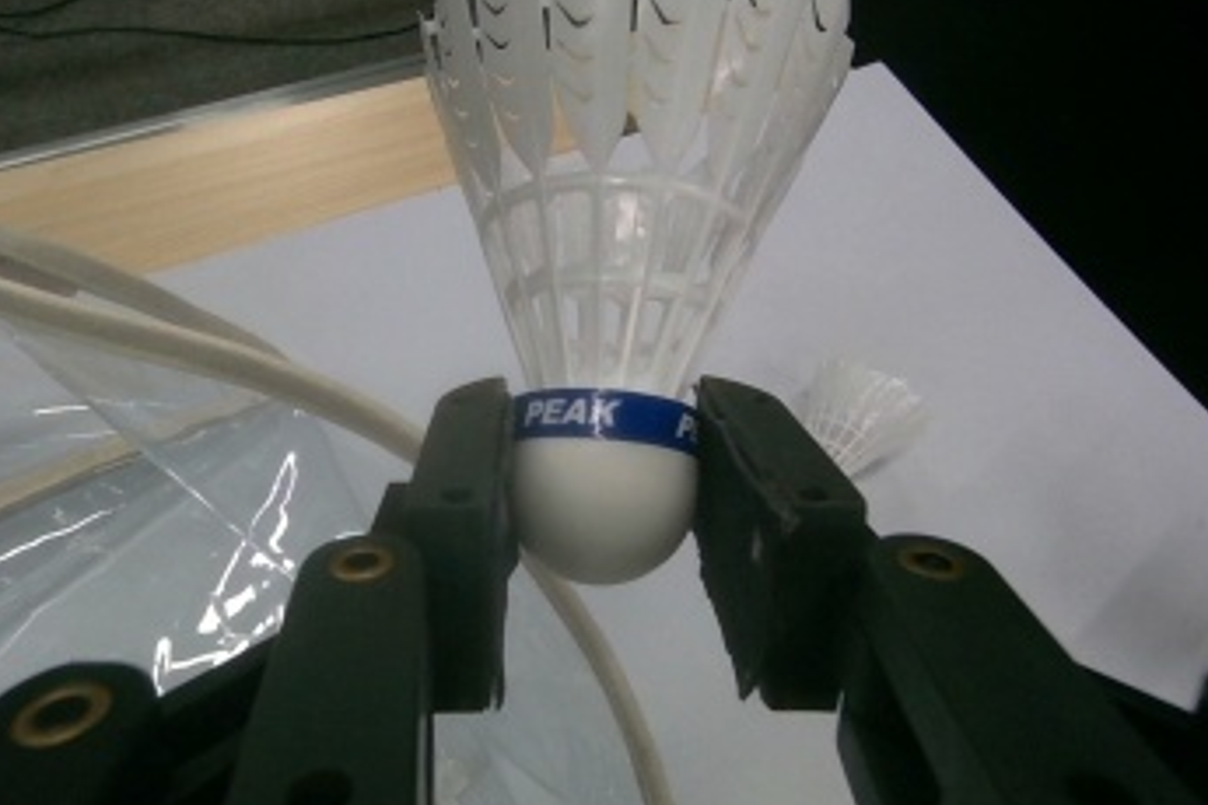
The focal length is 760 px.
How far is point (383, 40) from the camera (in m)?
1.437
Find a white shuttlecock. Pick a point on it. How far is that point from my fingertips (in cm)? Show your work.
Where the fingertips would meet: at (598, 439), depth ≈ 11.2 cm
White shuttlecock: at (859, 411), depth ≈ 38.1 cm
Ahead = object depth − fingertip depth = 38.1 − 11.2 = 26.9 cm
Right of the fingertips ≈ 15.7 cm
Down from the fingertips ≈ 0.2 cm
Distance = √(ahead² + right² + down²) = √(26.9² + 15.7² + 0.2²) = 31.1 cm
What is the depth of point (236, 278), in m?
0.377
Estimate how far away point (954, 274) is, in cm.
51.0
